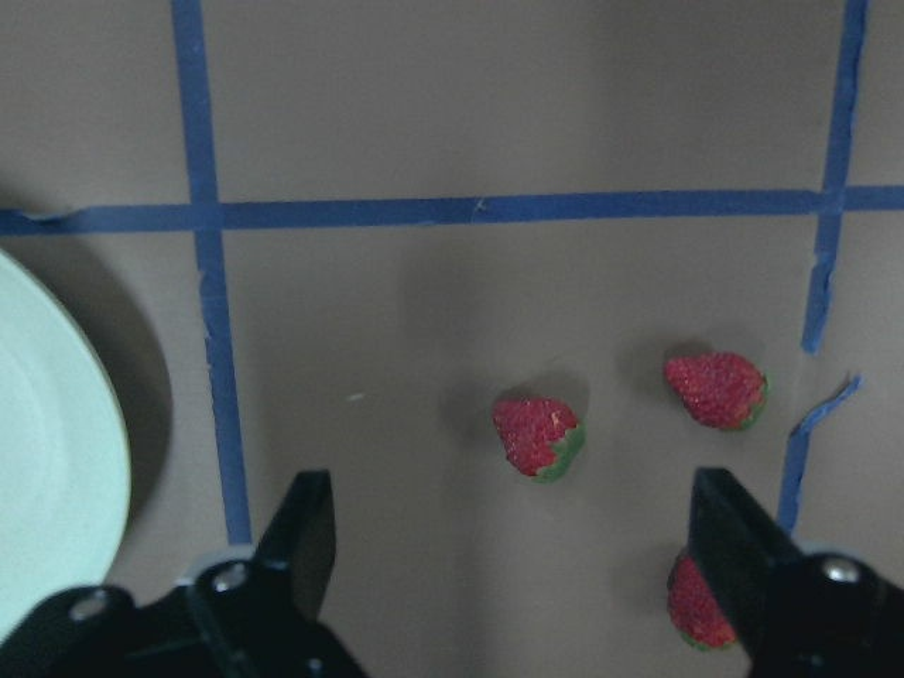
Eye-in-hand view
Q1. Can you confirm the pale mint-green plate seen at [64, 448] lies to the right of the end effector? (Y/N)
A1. N

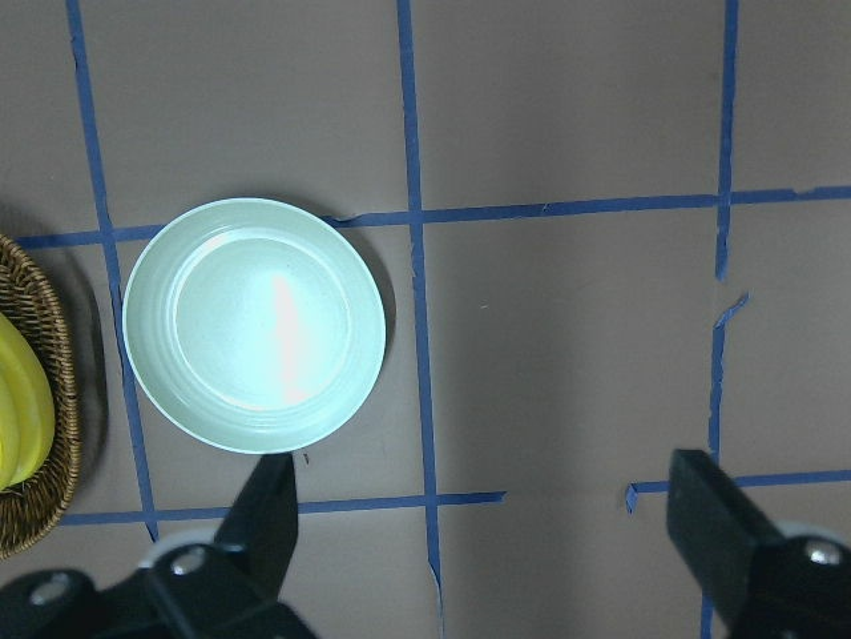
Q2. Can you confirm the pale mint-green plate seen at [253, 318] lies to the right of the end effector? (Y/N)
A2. N

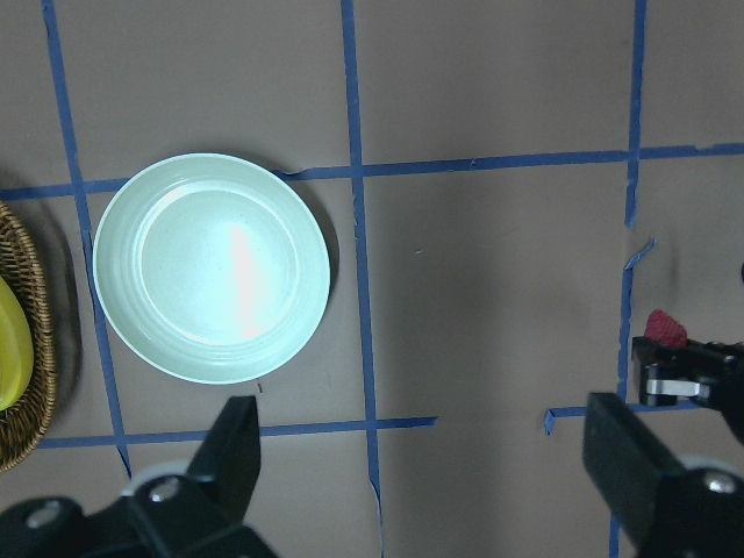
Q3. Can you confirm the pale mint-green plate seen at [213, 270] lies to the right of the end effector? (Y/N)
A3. N

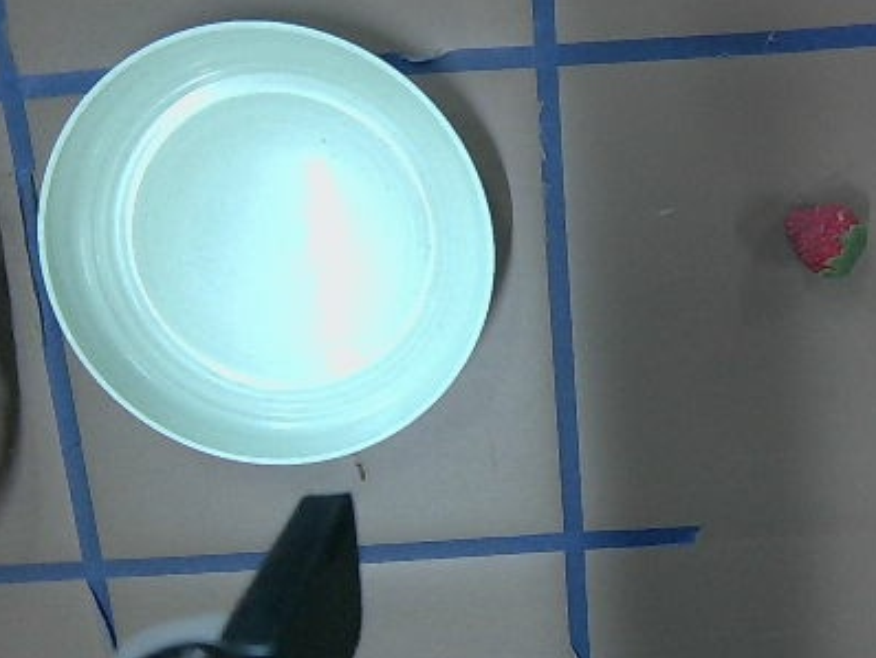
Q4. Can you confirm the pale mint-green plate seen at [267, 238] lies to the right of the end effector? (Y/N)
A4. N

